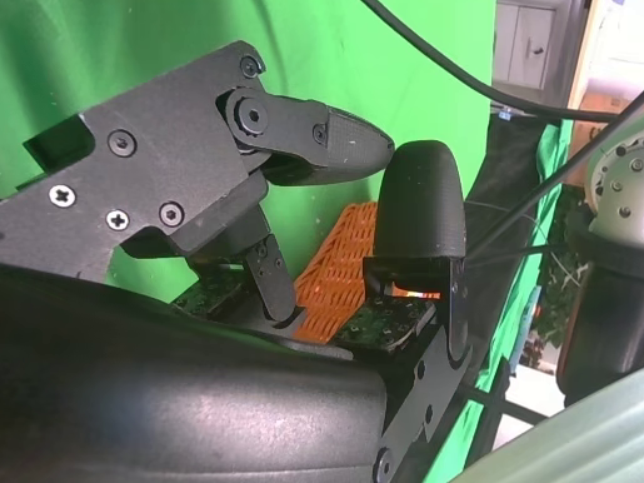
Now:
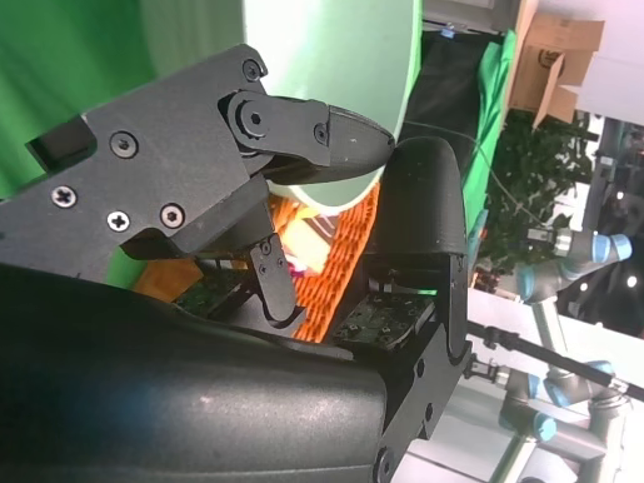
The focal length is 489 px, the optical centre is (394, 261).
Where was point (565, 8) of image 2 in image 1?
[615, 87]
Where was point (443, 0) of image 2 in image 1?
[494, 82]
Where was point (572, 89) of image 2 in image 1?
hidden
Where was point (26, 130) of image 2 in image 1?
hidden
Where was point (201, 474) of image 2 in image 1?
on the gripper
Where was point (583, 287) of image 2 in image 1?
hidden
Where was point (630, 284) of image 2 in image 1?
out of view
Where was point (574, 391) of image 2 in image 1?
out of view
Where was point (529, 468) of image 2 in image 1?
out of view
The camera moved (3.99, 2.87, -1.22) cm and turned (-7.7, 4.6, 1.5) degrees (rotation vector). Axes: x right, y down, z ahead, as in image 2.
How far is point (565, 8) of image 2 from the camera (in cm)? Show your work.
Same point in image 1: (615, 87)
Lens distortion: small
With the camera's turn undone = (615, 87) rotated by (7.7, -4.6, -1.5) degrees = (575, 11)
Shift in x = 575 - 565 = 10 px
Pixels from centre = 575 - 394 = 181 px
Depth = (focal length * move right - pixels from centre * move ahead) / shift = (489 * 3.99 - 181 * (-1.22)) / 10 = (1951.11 - (-220.82)) / 10 = 2171.93 / 10 = 217.2 cm
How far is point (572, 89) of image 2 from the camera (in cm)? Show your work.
Same point in image 1: hidden, so can't triangulate
Estimated depth: about 239.4 cm
